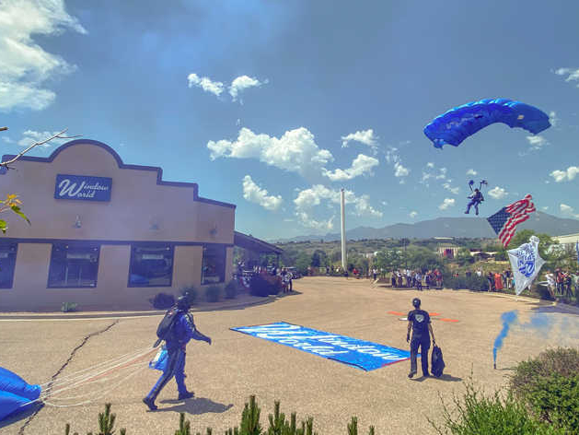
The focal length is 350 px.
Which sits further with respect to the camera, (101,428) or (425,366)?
(425,366)

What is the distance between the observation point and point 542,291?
19.4m

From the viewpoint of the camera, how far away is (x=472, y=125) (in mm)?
12312

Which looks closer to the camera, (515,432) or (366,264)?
(515,432)

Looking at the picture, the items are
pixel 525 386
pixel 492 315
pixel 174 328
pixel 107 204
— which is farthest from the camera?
pixel 107 204

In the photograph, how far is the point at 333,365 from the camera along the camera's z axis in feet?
25.4

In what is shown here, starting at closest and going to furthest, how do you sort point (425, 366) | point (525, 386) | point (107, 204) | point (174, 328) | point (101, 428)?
point (101, 428)
point (525, 386)
point (174, 328)
point (425, 366)
point (107, 204)

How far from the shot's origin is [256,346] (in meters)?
9.40

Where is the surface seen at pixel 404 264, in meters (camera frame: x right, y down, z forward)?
(15.98, 6.62, 47.99)

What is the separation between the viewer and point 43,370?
23.4 feet

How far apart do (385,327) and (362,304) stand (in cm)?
632

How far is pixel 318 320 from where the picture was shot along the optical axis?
13875 millimetres

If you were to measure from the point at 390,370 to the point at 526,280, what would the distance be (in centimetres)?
760

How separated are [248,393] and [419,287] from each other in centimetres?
2473

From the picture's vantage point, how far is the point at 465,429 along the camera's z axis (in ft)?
11.8

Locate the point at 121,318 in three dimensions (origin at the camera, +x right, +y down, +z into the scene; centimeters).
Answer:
(-663, 400, 1373)

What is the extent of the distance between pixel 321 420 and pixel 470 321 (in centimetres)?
1070

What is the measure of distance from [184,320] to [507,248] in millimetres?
55558

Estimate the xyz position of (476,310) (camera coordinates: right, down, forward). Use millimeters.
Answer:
(8907, 4423, 16460)

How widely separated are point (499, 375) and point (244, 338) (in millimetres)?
6474

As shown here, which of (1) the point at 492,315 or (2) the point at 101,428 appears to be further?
(1) the point at 492,315

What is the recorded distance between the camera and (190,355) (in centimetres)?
840

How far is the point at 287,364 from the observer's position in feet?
25.6
